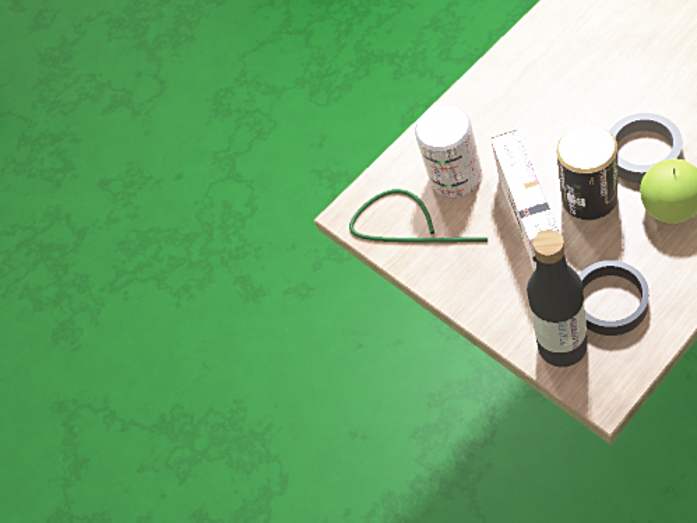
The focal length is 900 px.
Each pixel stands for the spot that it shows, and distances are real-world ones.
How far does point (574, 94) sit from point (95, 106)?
5.807 ft

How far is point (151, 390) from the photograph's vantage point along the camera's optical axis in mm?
2115

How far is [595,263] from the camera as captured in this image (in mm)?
1079

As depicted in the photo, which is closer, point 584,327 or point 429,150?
point 584,327

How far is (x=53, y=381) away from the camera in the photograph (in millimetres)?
2202

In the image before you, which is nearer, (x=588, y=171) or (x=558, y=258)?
(x=558, y=258)

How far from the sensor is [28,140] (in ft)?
8.74

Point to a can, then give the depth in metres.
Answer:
[588,172], 1.052 metres

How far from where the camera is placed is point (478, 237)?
1166mm

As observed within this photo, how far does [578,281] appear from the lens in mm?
934

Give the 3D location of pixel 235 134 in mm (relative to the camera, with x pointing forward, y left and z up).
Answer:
(2471, 302, 342)

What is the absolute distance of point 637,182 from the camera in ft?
3.77

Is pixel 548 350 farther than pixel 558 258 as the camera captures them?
Yes

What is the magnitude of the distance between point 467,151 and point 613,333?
0.30 metres

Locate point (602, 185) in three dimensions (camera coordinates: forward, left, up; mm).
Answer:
(1076, -311, 94)

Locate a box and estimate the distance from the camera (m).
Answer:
(521, 189), 1.085 m

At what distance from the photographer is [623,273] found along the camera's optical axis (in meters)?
1.08

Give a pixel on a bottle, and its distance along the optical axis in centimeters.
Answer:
(556, 304), 92.6 centimeters

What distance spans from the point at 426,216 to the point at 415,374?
814mm

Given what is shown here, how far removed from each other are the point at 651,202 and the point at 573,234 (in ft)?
0.36
